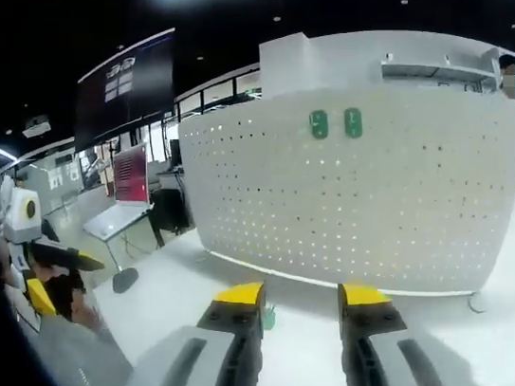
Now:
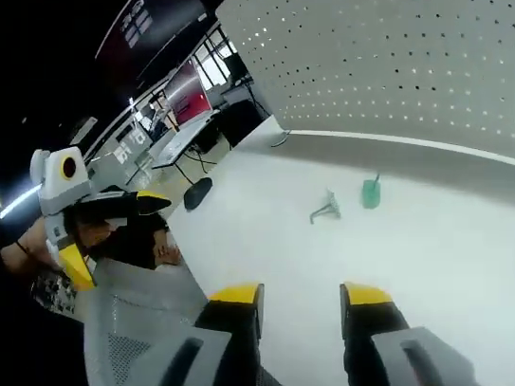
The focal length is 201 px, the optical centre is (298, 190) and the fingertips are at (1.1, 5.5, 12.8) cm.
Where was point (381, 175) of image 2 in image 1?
[277, 306]
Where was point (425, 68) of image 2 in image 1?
[327, 233]
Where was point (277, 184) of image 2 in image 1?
[195, 298]
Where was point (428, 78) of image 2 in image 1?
[328, 239]
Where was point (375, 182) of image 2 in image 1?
[271, 310]
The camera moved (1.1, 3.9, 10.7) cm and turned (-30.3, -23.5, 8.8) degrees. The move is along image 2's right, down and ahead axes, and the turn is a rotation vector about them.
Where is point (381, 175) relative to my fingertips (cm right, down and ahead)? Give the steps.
Same point in image 1: (277, 306)
Lens distortion: too large to triangulate
Estimated depth ≈ 27.6 cm
Right of the camera ≈ 12.1 cm
Down from the camera ≈ -2.2 cm
From the fingertips = (right, down, depth) − fingertips = (12.1, -2.2, 27.6) − (1.1, 5.5, 12.8) = (11.0, -7.7, 14.8) cm
Between the fingers? no
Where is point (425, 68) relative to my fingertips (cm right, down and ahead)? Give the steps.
Same point in image 1: (327, 233)
Lens distortion: too large to triangulate
Estimated depth ≈ 18.5 cm
Right of the camera ≈ 16.3 cm
Down from the camera ≈ -15.7 cm
From the fingertips = (right, down, depth) − fingertips = (16.3, -15.7, 18.5) − (1.1, 5.5, 12.8) = (15.2, -21.2, 5.7) cm
Between the fingers? no
